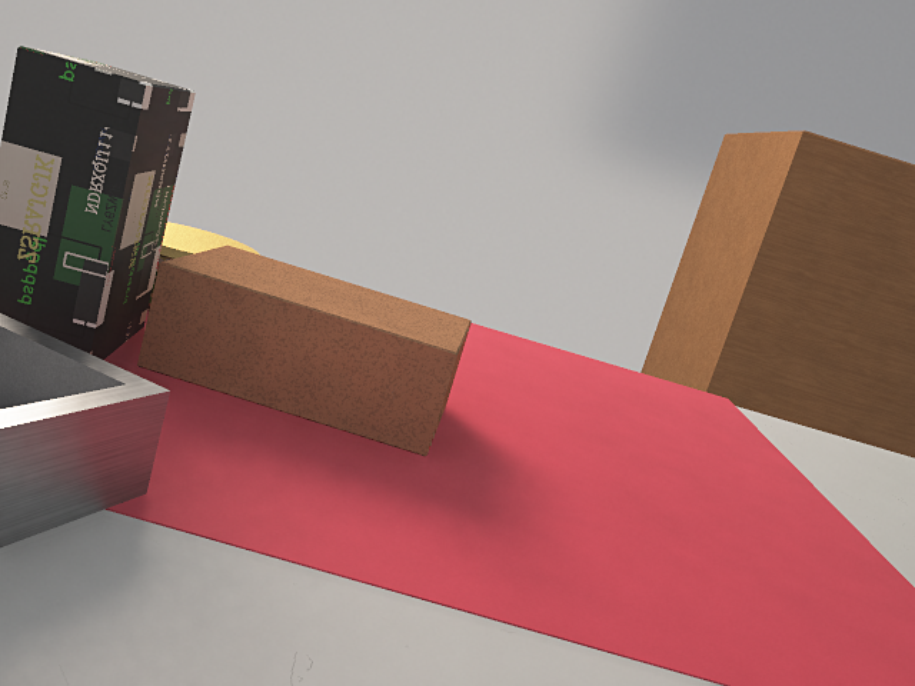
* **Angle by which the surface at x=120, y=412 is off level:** 90 deg
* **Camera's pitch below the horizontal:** 12 deg
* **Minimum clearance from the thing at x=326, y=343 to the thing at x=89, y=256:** 1.3 cm
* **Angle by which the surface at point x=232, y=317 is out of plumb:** 0 deg
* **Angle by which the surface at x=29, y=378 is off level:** 90 deg
